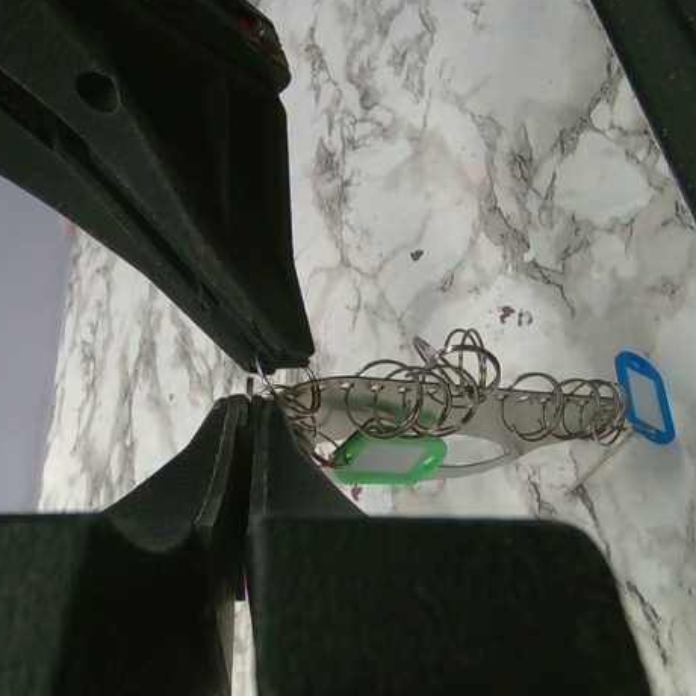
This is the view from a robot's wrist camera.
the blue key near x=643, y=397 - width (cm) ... 1.7
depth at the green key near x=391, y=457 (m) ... 0.191
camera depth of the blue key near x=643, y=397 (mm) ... 250
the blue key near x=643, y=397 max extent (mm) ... 40
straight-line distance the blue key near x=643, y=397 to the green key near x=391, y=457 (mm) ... 134
